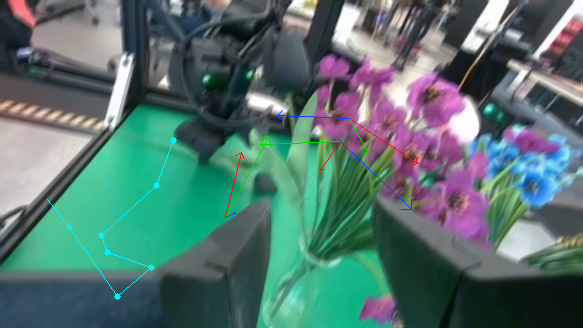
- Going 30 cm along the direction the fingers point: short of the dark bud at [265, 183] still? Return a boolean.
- true
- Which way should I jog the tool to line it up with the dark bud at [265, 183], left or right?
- left
